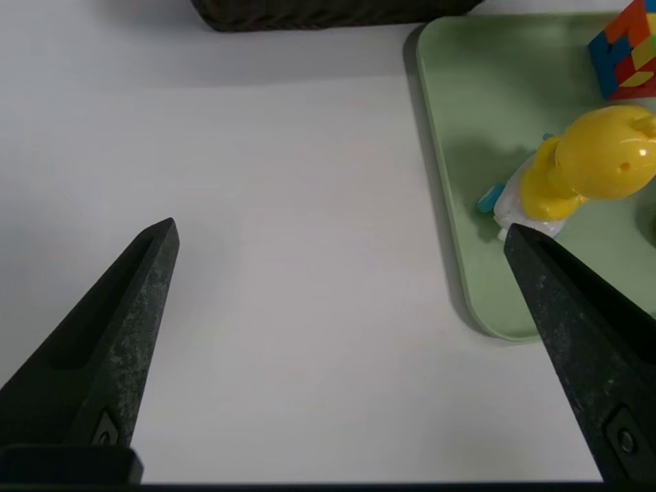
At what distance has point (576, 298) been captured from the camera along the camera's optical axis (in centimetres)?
9.5

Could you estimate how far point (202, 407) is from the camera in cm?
28.3

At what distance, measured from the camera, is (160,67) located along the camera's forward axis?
340 millimetres

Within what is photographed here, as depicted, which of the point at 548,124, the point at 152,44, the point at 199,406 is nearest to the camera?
the point at 199,406

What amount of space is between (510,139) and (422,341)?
0.181m

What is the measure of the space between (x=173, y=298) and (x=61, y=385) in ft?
0.783

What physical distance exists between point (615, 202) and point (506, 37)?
0.167 m

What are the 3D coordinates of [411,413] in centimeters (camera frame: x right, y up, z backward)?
(5.6, -11.3, -30.1)

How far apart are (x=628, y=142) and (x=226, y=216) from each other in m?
0.247

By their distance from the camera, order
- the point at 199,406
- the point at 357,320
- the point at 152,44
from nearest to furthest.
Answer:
the point at 199,406
the point at 357,320
the point at 152,44

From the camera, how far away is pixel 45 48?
33.1 cm

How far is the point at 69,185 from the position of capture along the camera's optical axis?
0.307 m

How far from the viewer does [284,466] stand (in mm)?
281

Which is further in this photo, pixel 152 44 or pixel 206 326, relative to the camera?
pixel 152 44

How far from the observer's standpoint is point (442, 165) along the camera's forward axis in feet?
1.104

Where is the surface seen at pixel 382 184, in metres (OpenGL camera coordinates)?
(0.041, 0.047, -0.341)

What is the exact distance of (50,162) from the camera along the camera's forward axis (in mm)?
309

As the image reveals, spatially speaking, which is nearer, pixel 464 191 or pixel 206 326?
pixel 206 326

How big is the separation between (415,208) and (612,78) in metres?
0.203

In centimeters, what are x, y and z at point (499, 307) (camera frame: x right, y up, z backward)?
(12.5, -4.5, -32.6)

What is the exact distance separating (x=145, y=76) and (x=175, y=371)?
0.225 metres

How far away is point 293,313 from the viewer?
0.307 meters
